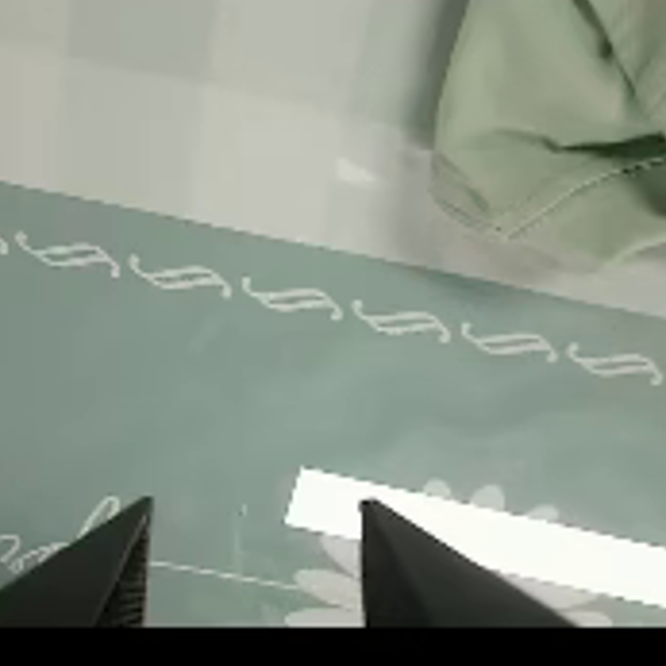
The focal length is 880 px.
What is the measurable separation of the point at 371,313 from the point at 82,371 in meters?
0.099

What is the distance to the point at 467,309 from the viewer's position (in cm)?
28.6

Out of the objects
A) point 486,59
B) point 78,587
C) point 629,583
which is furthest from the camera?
point 629,583

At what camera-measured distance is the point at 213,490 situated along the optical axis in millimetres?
316

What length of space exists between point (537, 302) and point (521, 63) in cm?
7.7

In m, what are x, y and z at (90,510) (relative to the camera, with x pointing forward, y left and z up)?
(0.317, 0.089, -0.065)

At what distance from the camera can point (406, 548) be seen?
0.166 meters

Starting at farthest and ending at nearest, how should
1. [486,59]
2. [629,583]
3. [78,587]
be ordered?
[629,583] > [486,59] > [78,587]

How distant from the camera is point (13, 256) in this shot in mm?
272

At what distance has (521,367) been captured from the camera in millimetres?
296

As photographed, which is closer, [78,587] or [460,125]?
[78,587]

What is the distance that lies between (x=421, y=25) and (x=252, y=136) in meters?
0.056

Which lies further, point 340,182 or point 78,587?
point 340,182

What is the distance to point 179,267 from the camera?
27.6 cm

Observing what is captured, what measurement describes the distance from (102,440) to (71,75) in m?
0.125

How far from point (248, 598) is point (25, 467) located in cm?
10.0

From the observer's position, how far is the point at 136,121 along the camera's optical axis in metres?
0.255

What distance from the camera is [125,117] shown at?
0.832ft

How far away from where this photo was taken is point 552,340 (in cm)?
29.2

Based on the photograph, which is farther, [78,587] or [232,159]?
[232,159]

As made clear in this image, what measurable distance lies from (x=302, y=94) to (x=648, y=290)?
0.407ft

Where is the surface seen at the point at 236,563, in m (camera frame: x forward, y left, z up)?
(0.331, 0.036, -0.088)

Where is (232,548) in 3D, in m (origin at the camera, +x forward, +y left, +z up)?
(0.328, 0.037, -0.081)
